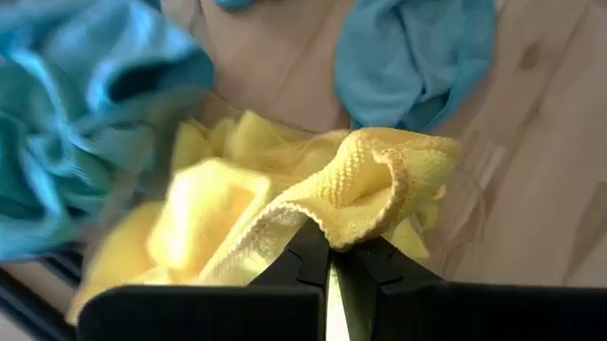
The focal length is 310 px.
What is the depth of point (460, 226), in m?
0.315
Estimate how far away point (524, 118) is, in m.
0.333
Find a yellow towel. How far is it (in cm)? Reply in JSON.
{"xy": [251, 180], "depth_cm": 21.7}
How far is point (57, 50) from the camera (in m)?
0.244
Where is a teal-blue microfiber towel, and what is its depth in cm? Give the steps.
Pixel: (413, 57)
Opposite edges: (335, 66), (489, 66)
Span in the image = 489 - 335 = 154 px
True span ≈ 17.0 cm
Depth = focal length · true span / span in the image = 310 · 17.0 / 154 = 34.2 cm
